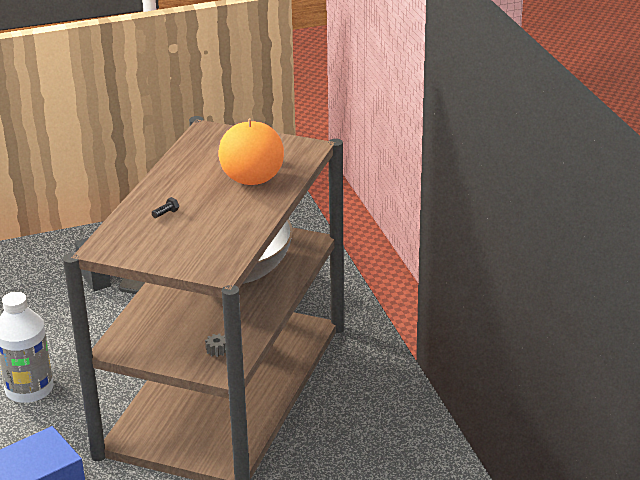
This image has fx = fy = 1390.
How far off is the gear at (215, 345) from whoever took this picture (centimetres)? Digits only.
165
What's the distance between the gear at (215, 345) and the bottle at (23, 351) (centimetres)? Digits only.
29
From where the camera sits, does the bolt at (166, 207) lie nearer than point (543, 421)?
yep
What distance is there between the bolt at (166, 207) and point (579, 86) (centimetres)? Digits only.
55
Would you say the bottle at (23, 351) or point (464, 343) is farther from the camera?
point (464, 343)
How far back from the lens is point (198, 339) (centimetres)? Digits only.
168
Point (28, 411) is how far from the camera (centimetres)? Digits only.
182
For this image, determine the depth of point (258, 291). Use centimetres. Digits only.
176
